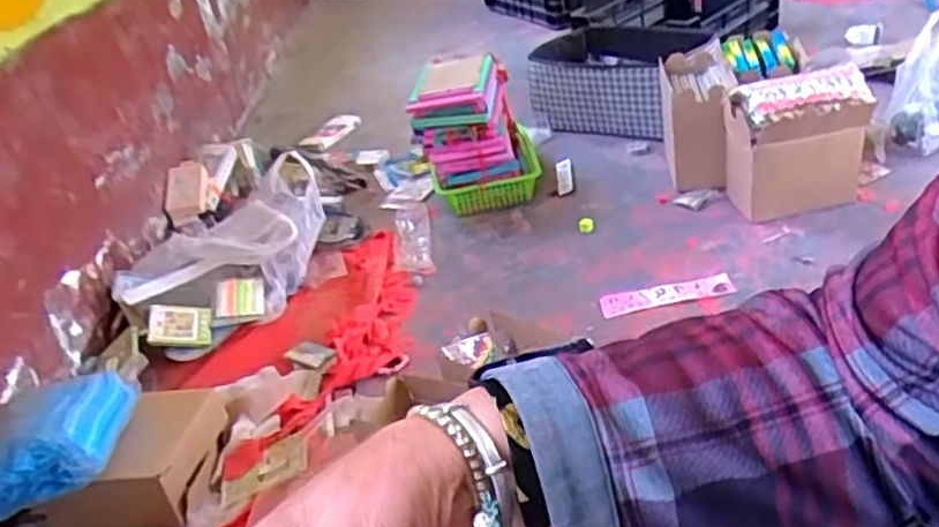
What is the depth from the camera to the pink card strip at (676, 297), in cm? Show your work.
Opposite edges: (600, 308), (732, 282)
True span across the line of sight ≈ 23.8 cm
Span in pixels = √((732 - 600)² + (308 - 282)²) = 135 px
Focal length ≈ 750 px
Depth = focal length · true span / span in pixels = 750 · 23.8 / 135 = 132.2 cm
